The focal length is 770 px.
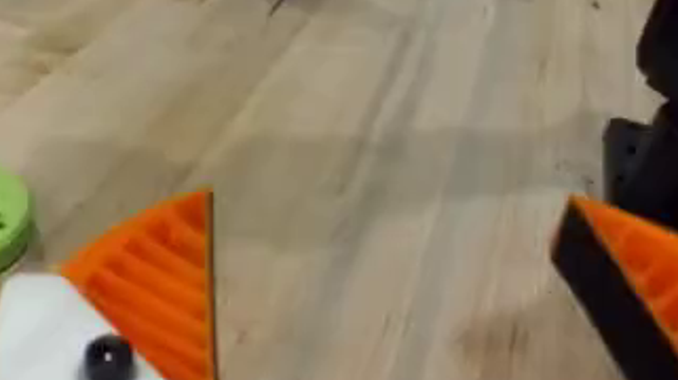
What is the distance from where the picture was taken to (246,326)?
37.7 centimetres

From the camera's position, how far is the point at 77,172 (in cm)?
44.2

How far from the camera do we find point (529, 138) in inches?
22.68

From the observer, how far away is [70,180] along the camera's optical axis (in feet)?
1.429

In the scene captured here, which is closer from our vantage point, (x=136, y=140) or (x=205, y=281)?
(x=205, y=281)

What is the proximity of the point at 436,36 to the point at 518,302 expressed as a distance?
0.316 m

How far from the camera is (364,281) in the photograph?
42.1 cm

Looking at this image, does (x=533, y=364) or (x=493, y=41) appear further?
(x=493, y=41)

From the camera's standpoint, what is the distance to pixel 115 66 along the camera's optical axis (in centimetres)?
54.8

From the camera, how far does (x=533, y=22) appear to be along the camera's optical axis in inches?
29.40

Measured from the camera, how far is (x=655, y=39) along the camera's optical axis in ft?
1.430

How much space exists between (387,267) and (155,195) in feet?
0.456

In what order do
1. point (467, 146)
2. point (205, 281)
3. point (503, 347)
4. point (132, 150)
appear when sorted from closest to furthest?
point (205, 281) → point (503, 347) → point (132, 150) → point (467, 146)

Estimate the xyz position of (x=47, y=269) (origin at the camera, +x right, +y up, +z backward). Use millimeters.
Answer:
(-148, -41, -376)

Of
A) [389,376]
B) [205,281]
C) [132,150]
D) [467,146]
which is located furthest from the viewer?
[467,146]

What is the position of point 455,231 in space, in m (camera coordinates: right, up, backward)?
(0.067, -0.024, -0.473)

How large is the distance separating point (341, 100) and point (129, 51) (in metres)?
0.164

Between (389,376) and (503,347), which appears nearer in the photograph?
(389,376)

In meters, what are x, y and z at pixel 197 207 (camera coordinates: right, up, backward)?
(-0.033, -0.004, -0.175)

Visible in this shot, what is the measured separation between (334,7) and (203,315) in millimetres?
579

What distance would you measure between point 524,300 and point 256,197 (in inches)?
6.25

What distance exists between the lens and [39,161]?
444 mm

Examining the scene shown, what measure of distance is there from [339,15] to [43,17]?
25.5 cm
